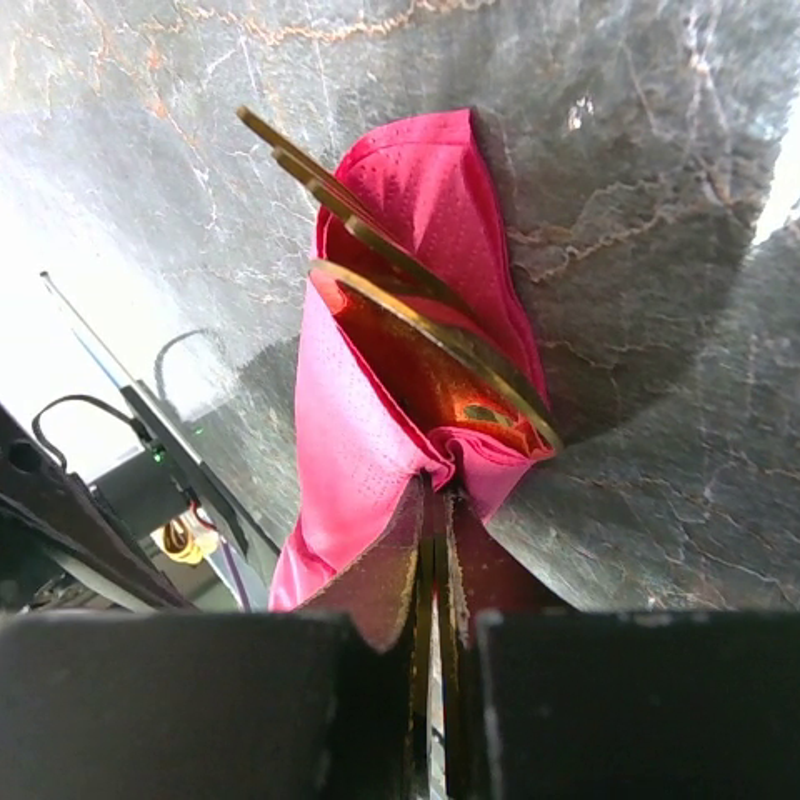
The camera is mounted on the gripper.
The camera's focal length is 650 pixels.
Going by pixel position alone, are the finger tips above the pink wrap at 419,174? no
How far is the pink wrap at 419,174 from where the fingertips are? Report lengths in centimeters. 7.7 cm
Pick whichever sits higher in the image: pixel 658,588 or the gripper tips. the gripper tips
